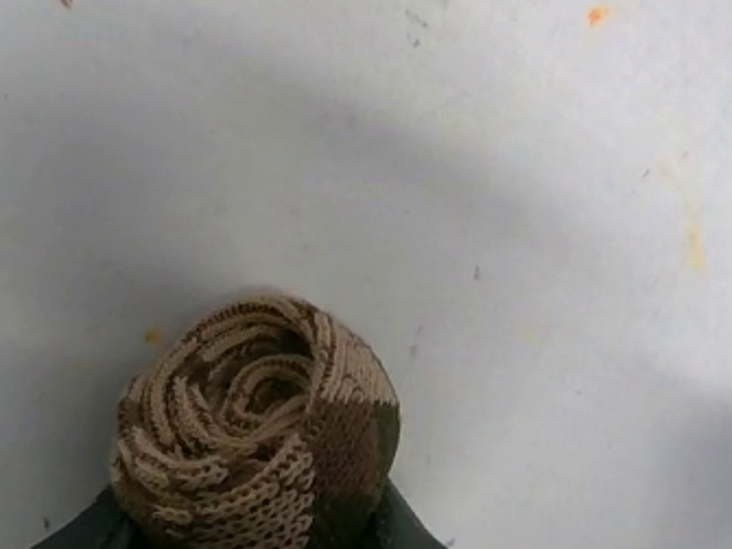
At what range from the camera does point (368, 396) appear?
0.405 ft

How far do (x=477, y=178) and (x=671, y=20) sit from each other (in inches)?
2.26

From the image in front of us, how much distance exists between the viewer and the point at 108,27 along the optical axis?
0.419 ft

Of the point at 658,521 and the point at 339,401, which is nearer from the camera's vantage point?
the point at 339,401

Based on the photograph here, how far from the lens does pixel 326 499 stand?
0.378 ft

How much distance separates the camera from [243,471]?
0.11 meters

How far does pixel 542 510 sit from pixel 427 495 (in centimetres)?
4.2

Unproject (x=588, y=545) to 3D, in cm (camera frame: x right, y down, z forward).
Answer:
(6.2, 7.5, 23.4)

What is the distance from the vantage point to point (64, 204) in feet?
0.43

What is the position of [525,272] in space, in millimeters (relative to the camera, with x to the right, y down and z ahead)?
(34, 0, 190)

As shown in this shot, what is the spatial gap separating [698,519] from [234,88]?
202 mm

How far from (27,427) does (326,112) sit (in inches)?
2.90

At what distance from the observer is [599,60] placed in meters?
0.18

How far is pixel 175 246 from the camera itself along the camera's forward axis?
0.14 m

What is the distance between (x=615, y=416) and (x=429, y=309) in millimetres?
75

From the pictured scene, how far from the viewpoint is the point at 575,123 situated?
0.609 ft

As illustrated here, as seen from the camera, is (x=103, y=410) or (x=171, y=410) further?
(x=103, y=410)

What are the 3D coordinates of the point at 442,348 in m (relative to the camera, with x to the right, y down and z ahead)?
(0.016, 0.016, 0.183)

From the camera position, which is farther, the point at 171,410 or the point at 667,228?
the point at 667,228

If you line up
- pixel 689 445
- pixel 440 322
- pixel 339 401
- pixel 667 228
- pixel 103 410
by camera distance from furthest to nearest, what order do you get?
pixel 689 445, pixel 667 228, pixel 440 322, pixel 103 410, pixel 339 401

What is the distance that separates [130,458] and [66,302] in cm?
3.2

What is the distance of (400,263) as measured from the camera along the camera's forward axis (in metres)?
0.17

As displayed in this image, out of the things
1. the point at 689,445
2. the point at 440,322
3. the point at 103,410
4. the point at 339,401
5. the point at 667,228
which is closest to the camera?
the point at 339,401
